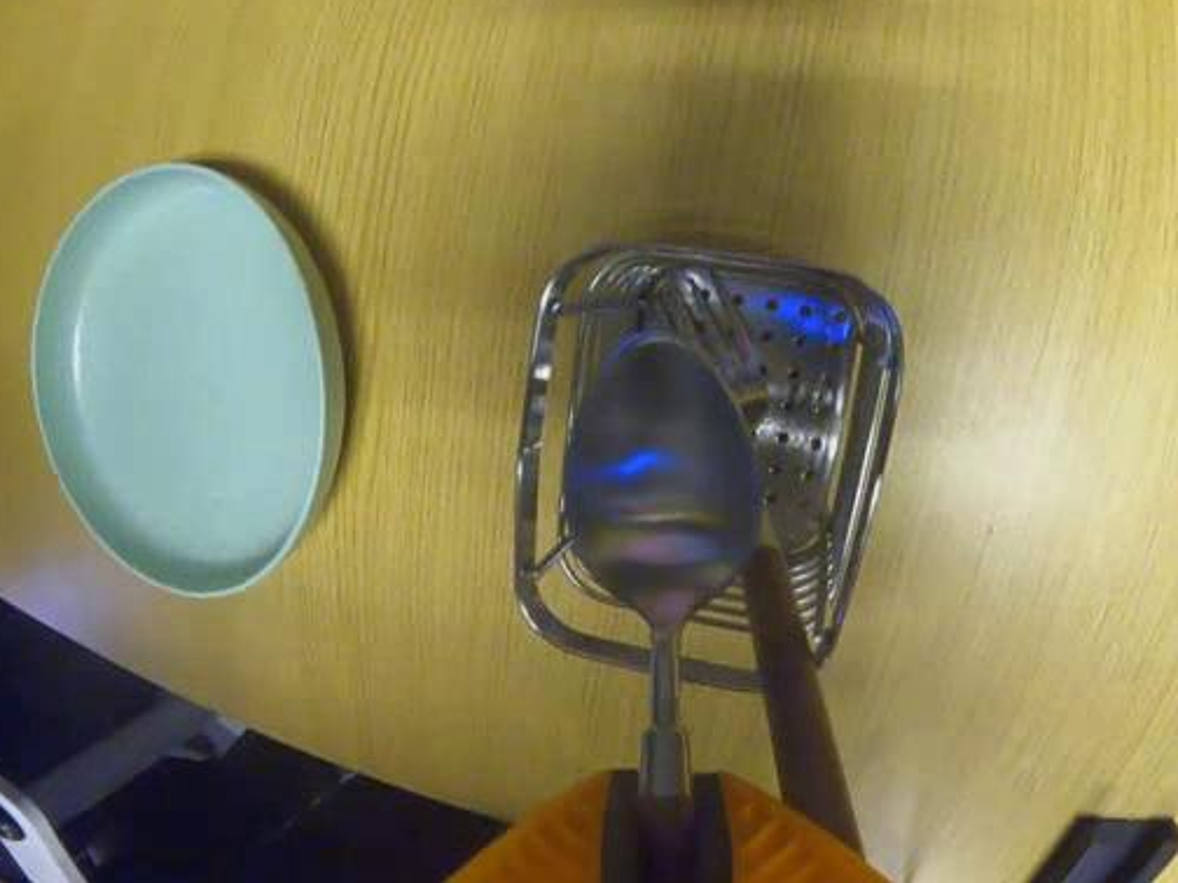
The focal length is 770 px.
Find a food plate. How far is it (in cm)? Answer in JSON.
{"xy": [183, 311], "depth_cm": 28.7}
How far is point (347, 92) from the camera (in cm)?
25.0
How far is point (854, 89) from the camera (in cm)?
21.4
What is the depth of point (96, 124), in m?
0.278
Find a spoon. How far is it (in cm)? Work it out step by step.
Position in the image: (662, 498)
Edges: (591, 576), (751, 551)
Apparent size = sqrt((751 - 591)^2 + (576 - 551)^2) = 162 px
Actual size ≈ 3.2 cm
Depth = focal length * actual size / apparent size = 770 * 3.2 / 162 = 15.2 cm
